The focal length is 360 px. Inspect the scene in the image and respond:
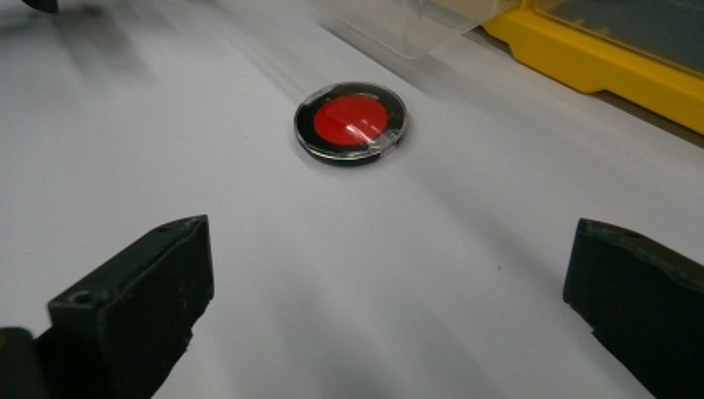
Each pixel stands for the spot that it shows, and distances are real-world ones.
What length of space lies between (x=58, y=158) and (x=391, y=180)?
0.623 feet

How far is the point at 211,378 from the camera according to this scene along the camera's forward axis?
5.04 inches

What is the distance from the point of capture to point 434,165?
7.18 inches

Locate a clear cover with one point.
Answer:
(351,123)

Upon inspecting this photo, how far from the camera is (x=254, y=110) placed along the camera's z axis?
220 millimetres

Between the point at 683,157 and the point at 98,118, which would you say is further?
the point at 98,118

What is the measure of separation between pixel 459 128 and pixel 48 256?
0.21 meters

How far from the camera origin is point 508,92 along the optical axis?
214mm

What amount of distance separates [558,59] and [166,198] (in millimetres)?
230

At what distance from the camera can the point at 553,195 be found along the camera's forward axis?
167 mm

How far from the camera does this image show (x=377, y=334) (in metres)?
0.13

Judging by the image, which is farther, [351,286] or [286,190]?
[286,190]

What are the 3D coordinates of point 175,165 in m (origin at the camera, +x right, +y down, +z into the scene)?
(-0.096, -0.018, 0.195)

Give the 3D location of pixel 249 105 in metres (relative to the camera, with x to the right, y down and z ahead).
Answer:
(-0.063, -0.058, 0.223)

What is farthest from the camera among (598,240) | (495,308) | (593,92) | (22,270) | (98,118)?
(98,118)

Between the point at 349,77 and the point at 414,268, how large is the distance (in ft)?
0.46

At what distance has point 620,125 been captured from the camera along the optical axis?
19.2cm

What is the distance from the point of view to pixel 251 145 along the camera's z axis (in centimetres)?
20.1

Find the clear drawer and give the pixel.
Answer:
(399, 25)
